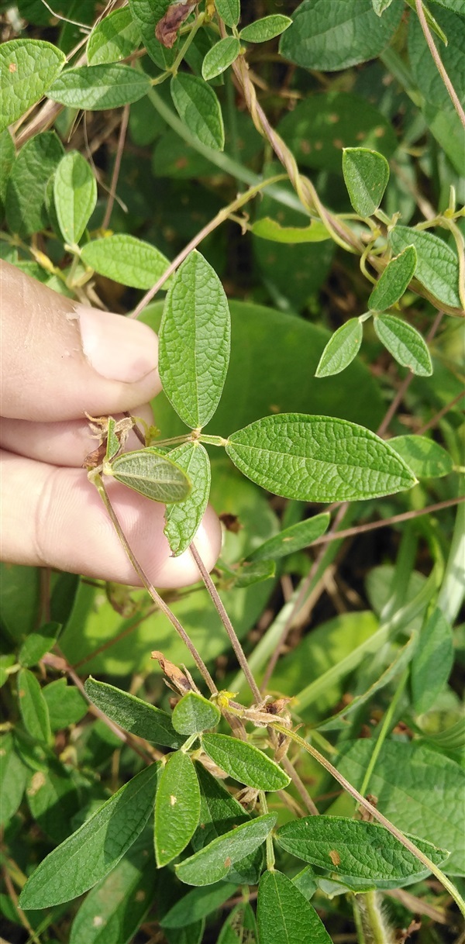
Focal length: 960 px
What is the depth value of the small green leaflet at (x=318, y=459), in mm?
178
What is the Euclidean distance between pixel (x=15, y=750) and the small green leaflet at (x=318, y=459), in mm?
112
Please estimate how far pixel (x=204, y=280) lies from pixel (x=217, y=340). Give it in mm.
11
